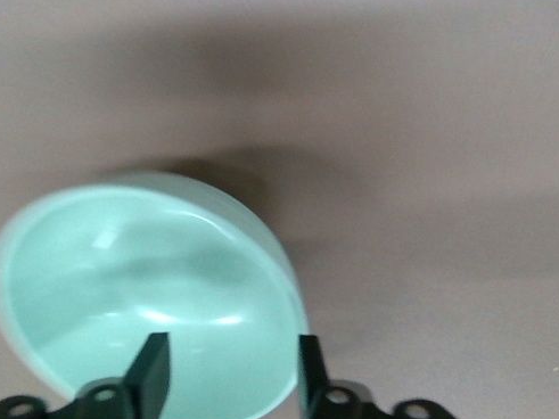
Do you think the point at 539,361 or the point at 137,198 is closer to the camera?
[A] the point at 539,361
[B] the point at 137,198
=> B
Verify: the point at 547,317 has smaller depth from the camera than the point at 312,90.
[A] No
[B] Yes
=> A
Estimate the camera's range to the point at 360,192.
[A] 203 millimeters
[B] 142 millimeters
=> A
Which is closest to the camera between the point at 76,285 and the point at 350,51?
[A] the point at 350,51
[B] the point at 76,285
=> A
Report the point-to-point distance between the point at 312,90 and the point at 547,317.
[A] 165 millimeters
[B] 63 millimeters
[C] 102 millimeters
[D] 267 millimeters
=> A
